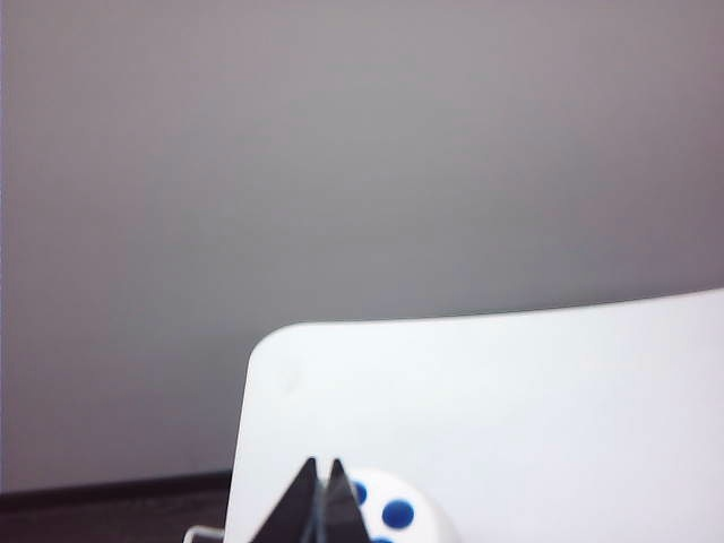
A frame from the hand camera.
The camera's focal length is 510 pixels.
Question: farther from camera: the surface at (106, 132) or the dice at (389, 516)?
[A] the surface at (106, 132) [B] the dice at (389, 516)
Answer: A

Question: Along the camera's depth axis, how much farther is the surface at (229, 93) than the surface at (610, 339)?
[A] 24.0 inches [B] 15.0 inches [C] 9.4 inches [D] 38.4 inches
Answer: C

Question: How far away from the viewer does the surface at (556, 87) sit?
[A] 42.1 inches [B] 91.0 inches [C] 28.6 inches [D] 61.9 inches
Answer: C

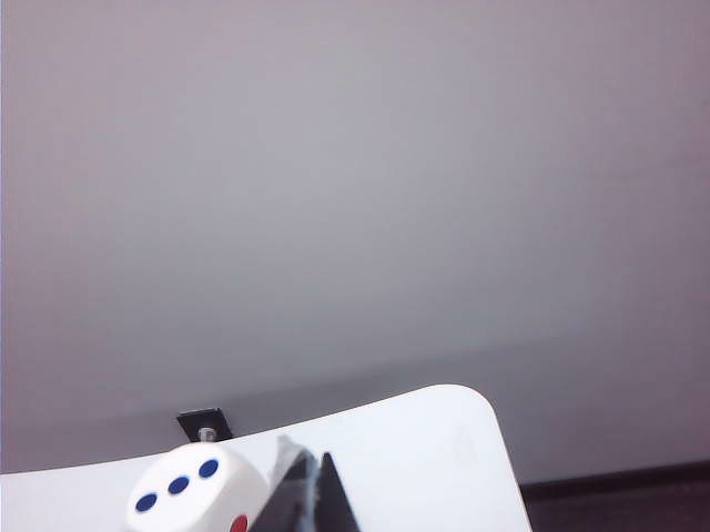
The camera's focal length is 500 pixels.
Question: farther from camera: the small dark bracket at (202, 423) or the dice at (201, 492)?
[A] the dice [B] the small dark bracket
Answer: B

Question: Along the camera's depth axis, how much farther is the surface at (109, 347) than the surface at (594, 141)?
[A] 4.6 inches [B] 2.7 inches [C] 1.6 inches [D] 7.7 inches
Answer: D

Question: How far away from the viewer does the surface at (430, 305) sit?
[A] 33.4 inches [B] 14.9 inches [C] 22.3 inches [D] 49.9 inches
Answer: A

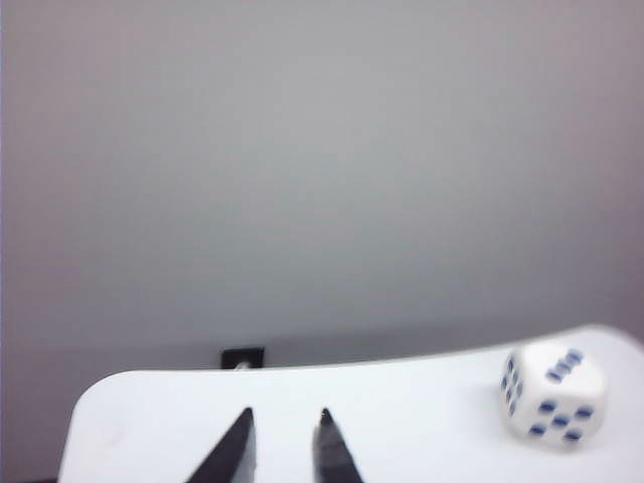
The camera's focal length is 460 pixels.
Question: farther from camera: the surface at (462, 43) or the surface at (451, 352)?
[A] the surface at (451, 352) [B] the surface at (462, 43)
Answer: A

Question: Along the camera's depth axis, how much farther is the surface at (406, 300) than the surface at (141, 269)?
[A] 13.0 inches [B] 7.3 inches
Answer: B

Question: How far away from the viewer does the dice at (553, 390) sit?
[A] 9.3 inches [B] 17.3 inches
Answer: B

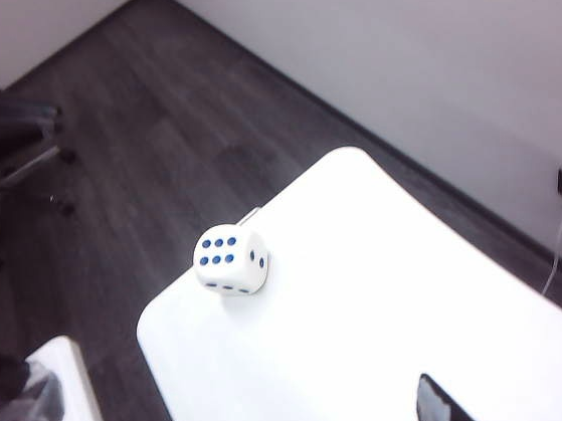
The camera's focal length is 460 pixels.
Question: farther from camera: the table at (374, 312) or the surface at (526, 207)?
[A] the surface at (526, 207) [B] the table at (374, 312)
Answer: A

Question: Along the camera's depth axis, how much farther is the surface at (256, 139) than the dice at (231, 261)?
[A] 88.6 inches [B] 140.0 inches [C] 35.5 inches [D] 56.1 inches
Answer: D

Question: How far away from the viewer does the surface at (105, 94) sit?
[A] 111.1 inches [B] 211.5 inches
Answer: A

